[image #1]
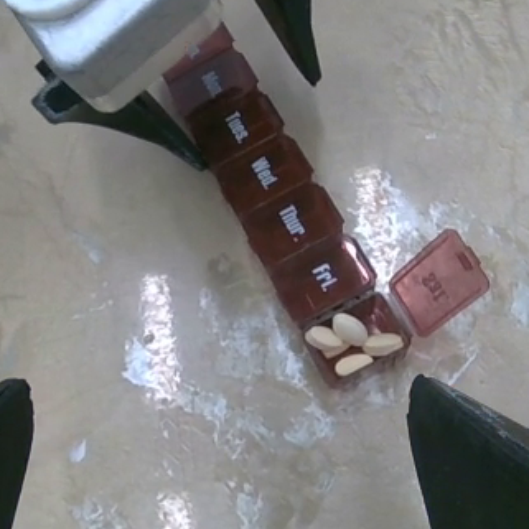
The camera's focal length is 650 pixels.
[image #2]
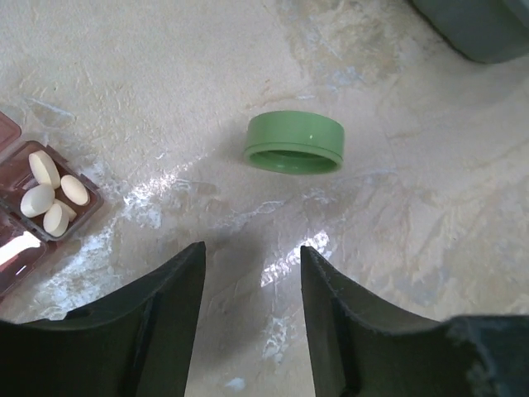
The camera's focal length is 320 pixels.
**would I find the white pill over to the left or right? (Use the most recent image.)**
Left.

